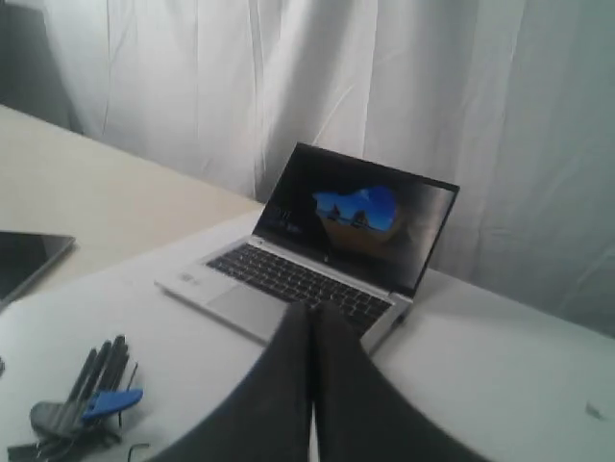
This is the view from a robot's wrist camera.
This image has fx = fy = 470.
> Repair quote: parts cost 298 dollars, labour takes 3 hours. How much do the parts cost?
The parts cost 298 dollars.
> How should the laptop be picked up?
Close the lid gently first, then lift it by its base with a firm, level grip.
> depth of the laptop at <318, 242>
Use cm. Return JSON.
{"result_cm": 75.5}
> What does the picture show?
A silver laptop with a black keyboard sits on a white surface in front of a pale curtain, with a bundle of dark and blue items at the lower left and a dark flat object at the left edge.
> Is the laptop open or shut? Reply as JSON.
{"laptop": "open"}
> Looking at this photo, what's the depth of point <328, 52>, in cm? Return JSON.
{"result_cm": 91.9}
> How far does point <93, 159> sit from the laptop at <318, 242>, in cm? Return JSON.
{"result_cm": 65.9}
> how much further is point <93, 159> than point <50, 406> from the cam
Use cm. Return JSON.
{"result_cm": 69.1}
